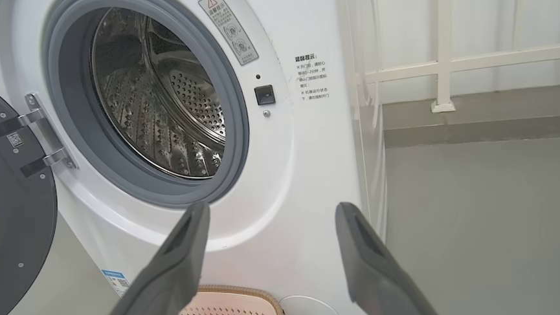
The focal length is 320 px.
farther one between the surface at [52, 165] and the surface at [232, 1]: surface at [52, 165]
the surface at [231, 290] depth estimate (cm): 51.2
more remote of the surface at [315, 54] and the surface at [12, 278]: surface at [12, 278]
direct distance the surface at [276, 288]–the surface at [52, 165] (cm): 41.4
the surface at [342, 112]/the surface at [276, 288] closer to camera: surface at [342, 112]
